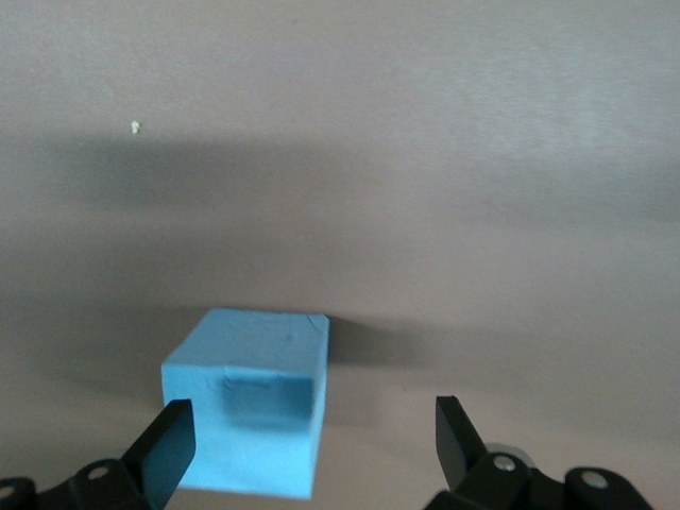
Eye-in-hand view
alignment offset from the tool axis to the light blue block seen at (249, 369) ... Left 2.4 centimetres, then up 1.9 centimetres
